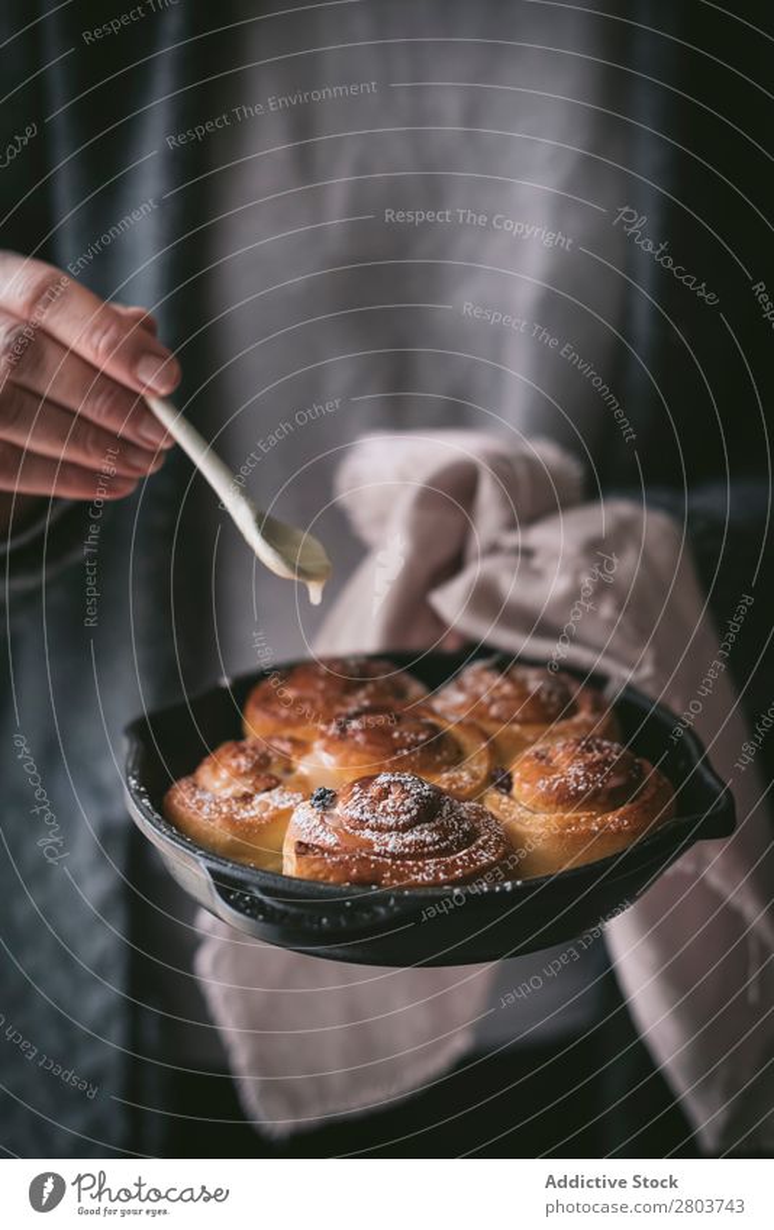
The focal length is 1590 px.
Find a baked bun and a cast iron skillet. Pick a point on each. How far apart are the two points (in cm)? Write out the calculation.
Baked bun: pixel (393, 835), depth: about 62.2 cm
Cast iron skillet: pixel (418, 907), depth: about 58.5 cm
Gap in the image plane: about 2.3 cm
Depth gap = 62.2 - 58.5 = 3.7 cm
Distance = sqrt(gap in the image plane^2 + depth gap^2) = sqrt(2.3^2 + 3.7^2) = 4.4 cm
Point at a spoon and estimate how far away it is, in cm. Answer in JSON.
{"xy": [244, 512], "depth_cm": 69.7}
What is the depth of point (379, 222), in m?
0.92
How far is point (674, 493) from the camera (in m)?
0.94
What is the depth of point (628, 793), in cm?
66.7
